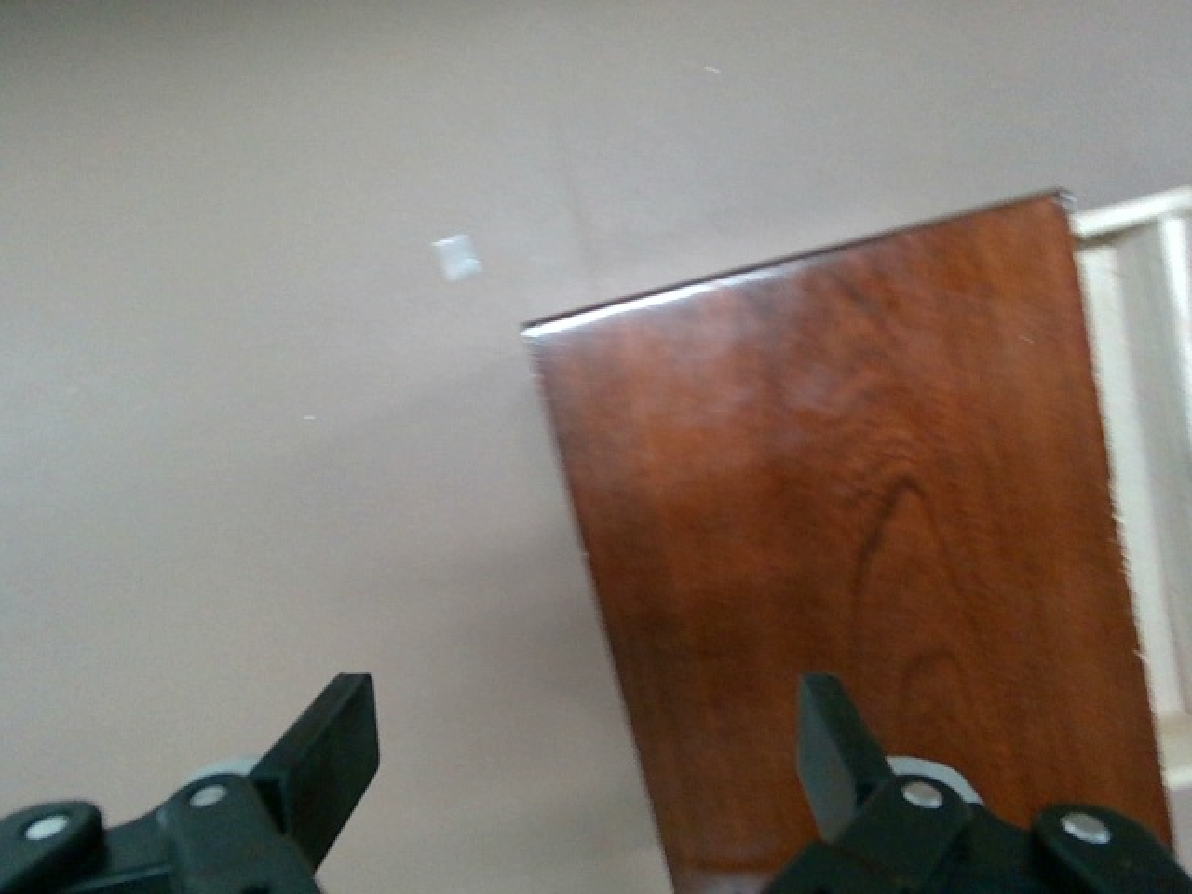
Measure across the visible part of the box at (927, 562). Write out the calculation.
Real size ~ 24.9 cm
Opposite edges: (610, 642), (1113, 516)
Size in pixels = sqrt((1113 - 610)**2 + (642 - 516)**2) = 519 px
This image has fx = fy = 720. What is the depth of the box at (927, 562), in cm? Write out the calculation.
Depth = focal length * real size / size in pixels = 720 * 24.9 / 519 = 34.5 cm
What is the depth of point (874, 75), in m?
0.52
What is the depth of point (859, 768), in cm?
11.5
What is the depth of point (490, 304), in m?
0.54
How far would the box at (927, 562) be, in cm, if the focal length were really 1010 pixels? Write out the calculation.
Depth = focal length * real size / size in pixels = 1010 * 24.9 / 519 = 48.5 cm
